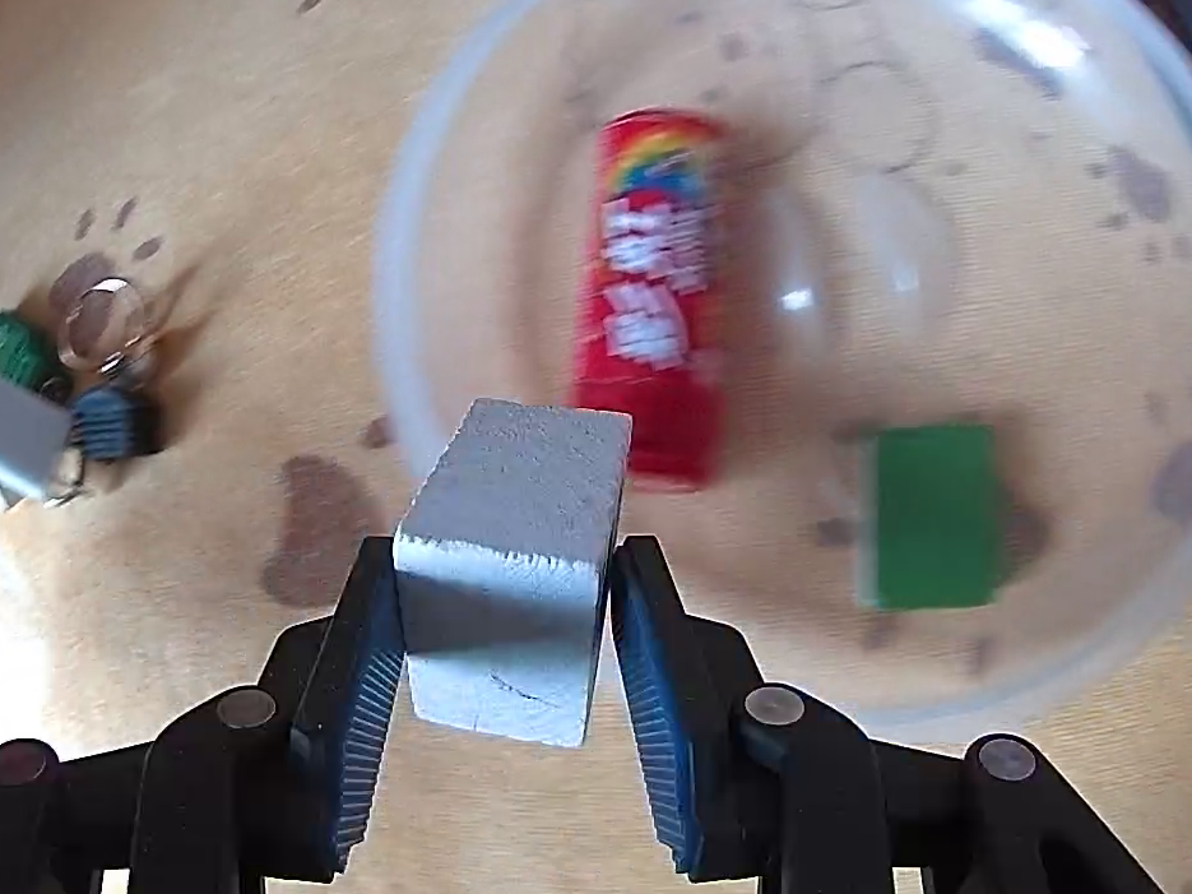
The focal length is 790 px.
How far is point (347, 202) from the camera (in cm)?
24.3
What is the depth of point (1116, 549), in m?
0.145
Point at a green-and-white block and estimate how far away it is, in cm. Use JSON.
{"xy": [933, 517], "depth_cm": 14.6}
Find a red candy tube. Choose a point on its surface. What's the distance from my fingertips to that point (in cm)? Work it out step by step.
Where the fingertips would meet: at (522, 572), depth ≈ 12.9 cm
Red candy tube: at (646, 300), depth ≈ 17.1 cm
Forward = object depth − fingertip depth = 17.1 − 12.9 = 4.2 cm
Right of the fingertips ≈ 2.8 cm
Down from the fingertips ≈ -4.9 cm
Distance = √(forward² + right² + down²) = √(4.2² + 2.8² + (-4.9)²) = 7.0 cm
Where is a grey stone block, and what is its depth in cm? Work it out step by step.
Position in the image: (513, 580)
Edges: (391, 553), (605, 583)
Size in the image = √((605 − 391)² + (583 − 553)²) = 216 px
Real size ≈ 3.0 cm
Depth = focal length × real size ÷ size in the image = 790 × 3.0 ÷ 216 = 11.0 cm
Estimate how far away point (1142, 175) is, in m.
0.167
